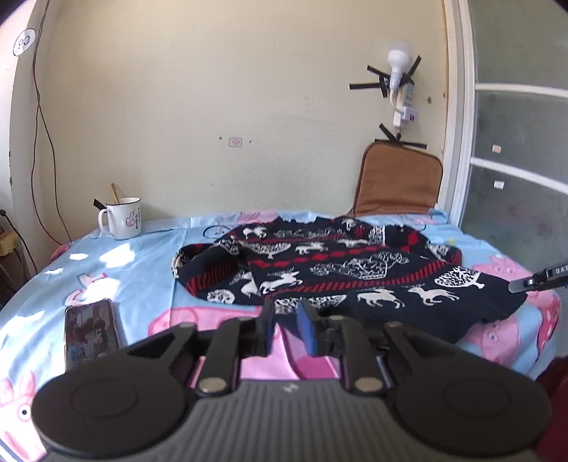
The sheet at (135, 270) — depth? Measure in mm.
390 millimetres
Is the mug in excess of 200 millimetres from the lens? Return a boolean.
True
